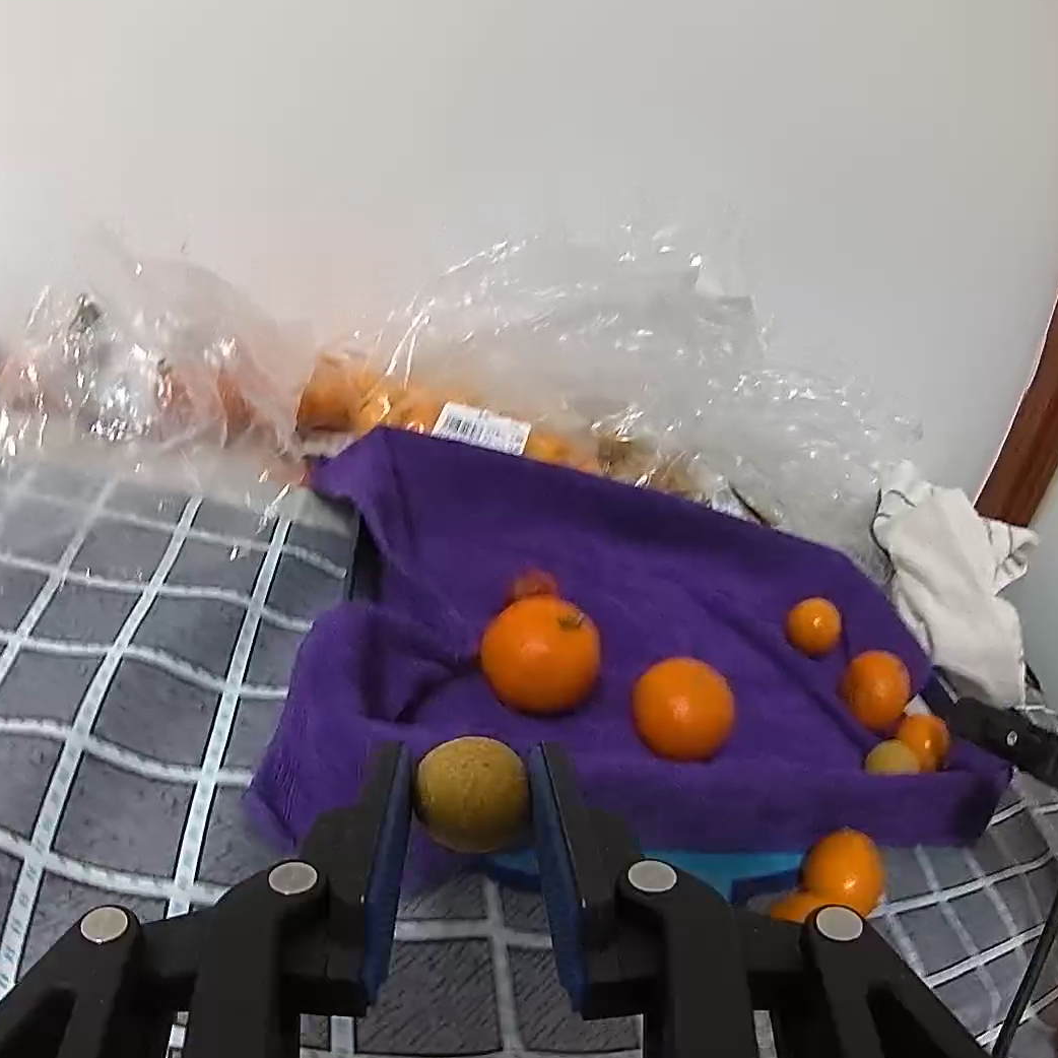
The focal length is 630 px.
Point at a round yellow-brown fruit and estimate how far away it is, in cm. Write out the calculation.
Location: (471, 795)
Edge pixels: (471, 737), (471, 852)
Size in the image = 852 − 737 = 115 px
Actual size ≈ 2.1 cm
Distance = focal length × actual size / size in the image = 630 × 2.1 / 115 = 11.5 cm
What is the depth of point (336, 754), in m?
0.155
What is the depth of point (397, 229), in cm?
38.9
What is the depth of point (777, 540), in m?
0.366
